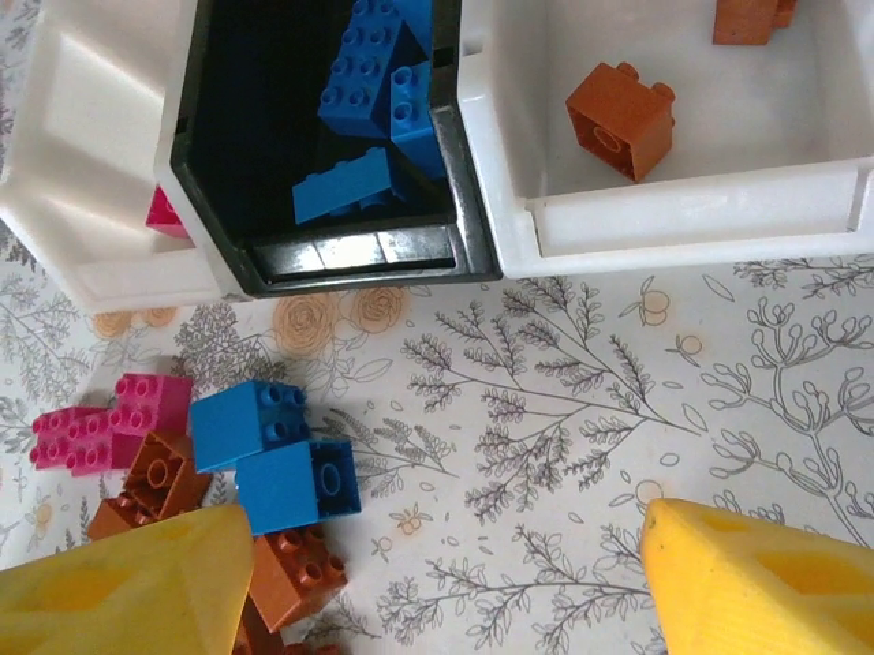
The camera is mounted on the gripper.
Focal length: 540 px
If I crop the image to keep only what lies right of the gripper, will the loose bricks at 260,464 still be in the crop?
no
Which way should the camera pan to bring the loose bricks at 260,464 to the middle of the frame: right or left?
left
